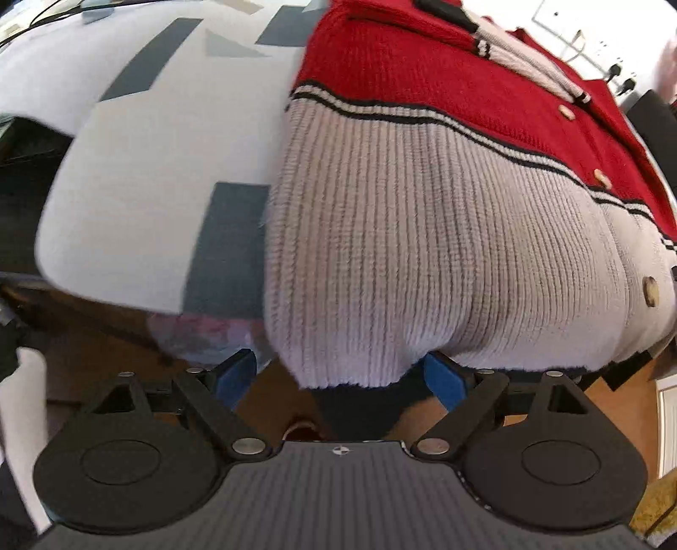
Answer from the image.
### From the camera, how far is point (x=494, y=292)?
12 cm

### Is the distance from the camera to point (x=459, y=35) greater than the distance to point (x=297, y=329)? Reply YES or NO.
YES

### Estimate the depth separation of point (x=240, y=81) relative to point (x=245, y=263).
4 cm

